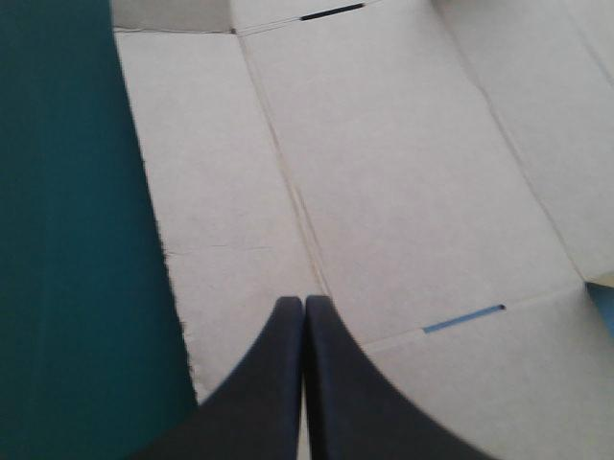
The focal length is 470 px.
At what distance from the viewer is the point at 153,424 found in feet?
1.002

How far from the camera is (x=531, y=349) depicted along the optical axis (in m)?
0.315

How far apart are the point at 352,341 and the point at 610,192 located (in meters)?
0.338

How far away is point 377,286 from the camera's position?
13.03 inches

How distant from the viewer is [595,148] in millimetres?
363

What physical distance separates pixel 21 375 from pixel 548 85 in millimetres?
439

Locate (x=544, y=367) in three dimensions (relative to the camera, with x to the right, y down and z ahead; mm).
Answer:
(157, 105, 312)

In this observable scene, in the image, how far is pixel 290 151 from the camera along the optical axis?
0.366 meters

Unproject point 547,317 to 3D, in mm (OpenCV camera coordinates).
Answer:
(164, 75, 322)

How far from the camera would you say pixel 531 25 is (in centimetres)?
40.3

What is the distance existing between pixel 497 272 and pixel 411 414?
29.0 cm

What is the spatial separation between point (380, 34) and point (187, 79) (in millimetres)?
165

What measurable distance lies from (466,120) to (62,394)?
0.347 meters

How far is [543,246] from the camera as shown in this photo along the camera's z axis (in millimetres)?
338

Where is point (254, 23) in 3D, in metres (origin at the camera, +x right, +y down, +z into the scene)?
(-0.041, -0.157, 0.407)

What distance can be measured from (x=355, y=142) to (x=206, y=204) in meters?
0.123

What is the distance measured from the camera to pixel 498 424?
0.988 feet

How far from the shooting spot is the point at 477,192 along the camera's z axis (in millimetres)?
353
